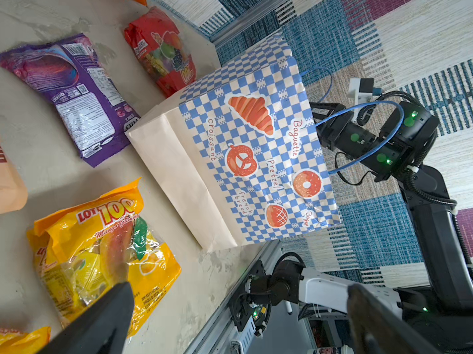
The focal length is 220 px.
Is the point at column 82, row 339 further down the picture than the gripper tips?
yes
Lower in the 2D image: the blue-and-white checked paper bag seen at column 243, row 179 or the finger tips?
the finger tips
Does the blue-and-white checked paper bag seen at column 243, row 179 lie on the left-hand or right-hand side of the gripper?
right
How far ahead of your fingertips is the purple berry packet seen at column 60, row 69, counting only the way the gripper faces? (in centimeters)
roughly 26.7cm
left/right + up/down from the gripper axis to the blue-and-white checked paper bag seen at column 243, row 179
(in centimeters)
right by 1.2cm, then down by 9.1cm
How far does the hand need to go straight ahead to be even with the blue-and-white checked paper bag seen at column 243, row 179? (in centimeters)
roughly 25.7cm
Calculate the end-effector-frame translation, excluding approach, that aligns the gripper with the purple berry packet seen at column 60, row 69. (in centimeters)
left by 23.4cm, then up by 6.4cm
